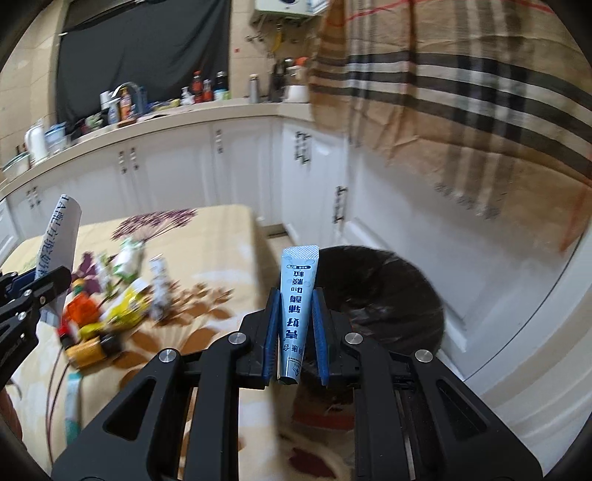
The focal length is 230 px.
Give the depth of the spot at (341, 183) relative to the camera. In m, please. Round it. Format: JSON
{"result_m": 0.64}
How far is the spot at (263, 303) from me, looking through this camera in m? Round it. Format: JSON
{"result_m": 0.24}
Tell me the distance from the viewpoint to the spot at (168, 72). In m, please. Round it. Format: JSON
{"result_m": 1.08}
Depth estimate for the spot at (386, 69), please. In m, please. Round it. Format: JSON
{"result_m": 0.30}
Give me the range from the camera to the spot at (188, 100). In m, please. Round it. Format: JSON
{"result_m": 1.23}
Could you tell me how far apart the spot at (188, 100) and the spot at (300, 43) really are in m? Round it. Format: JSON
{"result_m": 0.89}
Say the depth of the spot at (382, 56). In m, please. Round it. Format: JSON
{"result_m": 0.29}
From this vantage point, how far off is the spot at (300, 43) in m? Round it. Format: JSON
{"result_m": 1.19}
